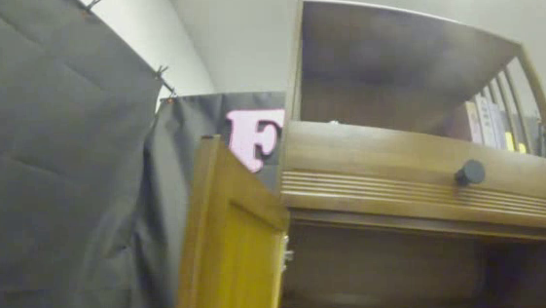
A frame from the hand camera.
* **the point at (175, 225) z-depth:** 1.05 m
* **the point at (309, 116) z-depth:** 0.76 m
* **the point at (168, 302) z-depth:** 0.89 m
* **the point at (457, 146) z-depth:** 0.37 m
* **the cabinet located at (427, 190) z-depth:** 0.35 m
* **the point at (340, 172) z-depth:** 0.36 m
